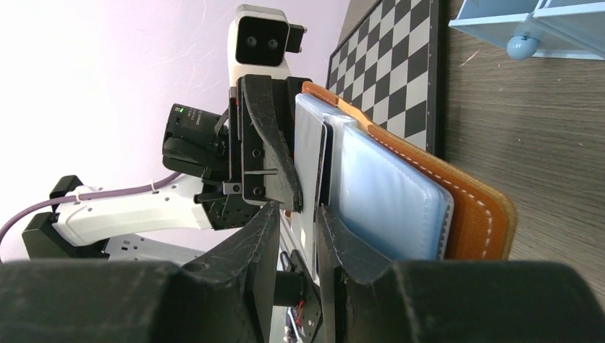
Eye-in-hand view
Find the depth of pixel (436, 90). Report lengths in meters. No need to be exact. Leave out the unit. -> 0.33
Which sits closer to the camera, pixel (420, 19) or pixel (506, 242), in this frame? -> pixel (506, 242)
Is pixel (313, 294) farther from the camera than pixel (387, 249)? Return a boolean. -> true
Pixel (387, 249) to pixel (313, 294), how far (meters)? No need to be exact. Leave out the unit. -> 0.45
depth check: pixel (127, 95) beyond pixel (323, 249)? Return a boolean. -> true
What's the length of the vector from pixel (127, 95) to pixel (506, 242) (meters)? No need to be exact. Leave out the unit. -> 0.78
Using depth, how far is pixel (420, 19) from pixel (323, 249) (meters)? No need to be exact. Leave out the unit. -> 0.37
